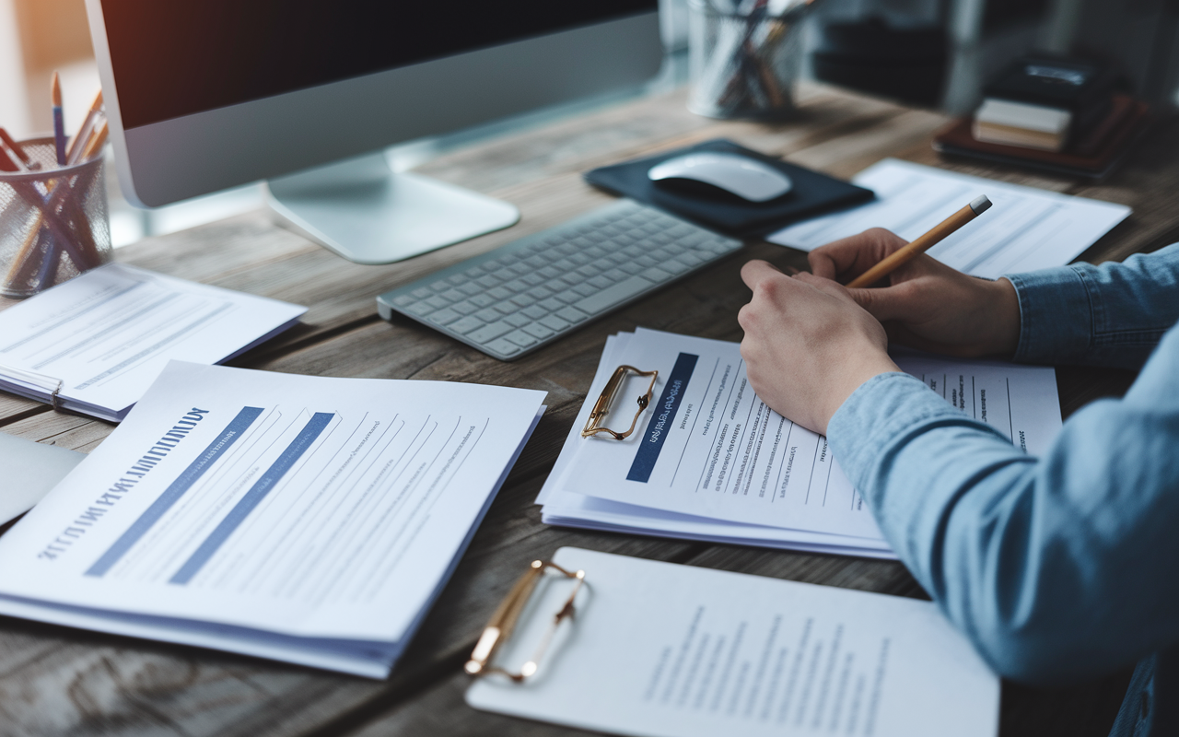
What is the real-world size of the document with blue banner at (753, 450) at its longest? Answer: 27.4 centimetres
